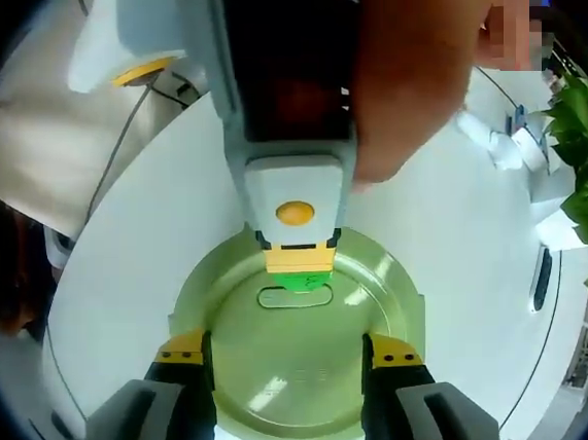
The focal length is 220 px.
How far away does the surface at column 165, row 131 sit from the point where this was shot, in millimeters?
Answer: Approx. 239 mm
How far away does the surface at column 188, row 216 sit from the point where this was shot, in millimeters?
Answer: Approx. 207 mm
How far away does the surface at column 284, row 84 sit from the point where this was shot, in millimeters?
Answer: Approx. 37 mm
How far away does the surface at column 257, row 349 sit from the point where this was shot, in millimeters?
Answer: Approx. 114 mm
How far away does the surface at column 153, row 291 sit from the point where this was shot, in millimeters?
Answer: Approx. 186 mm
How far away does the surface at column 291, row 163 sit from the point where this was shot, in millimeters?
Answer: Approx. 41 mm
